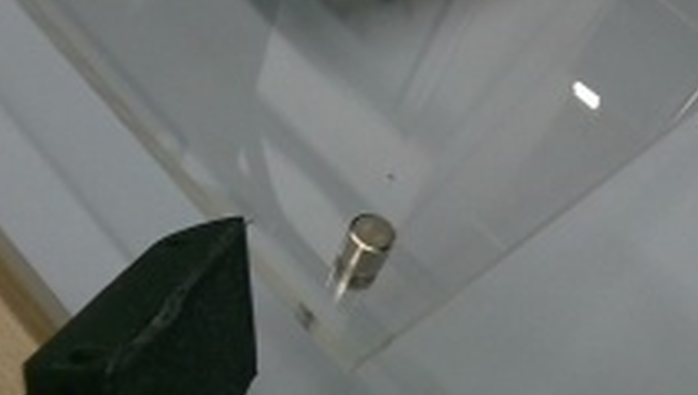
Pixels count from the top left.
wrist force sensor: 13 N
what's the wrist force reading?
The wrist force sensor reads 13 N.
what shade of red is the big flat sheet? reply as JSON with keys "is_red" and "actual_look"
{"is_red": false, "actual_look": "clear, see-through"}
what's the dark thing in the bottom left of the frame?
It looks like one of the gripper's fingers, dark with an angled tip.
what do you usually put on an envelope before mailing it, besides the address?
a postage stamp
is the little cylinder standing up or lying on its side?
standing up
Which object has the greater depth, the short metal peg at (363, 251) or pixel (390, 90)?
pixel (390, 90)
